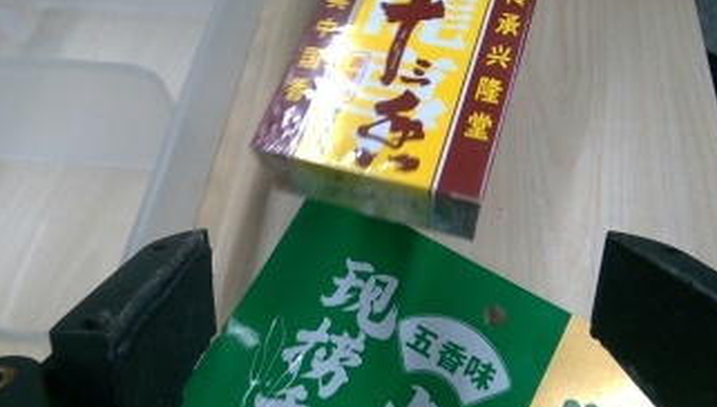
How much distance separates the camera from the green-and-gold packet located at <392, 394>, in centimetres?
15.8 centimetres.

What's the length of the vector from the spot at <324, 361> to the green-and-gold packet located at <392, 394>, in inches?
1.0 inches.

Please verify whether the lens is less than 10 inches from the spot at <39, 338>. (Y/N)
Y.

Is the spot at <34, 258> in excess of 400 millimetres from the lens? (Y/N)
N.

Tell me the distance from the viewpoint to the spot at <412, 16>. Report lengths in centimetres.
13.2 centimetres.

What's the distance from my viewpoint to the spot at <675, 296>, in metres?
0.074 metres.

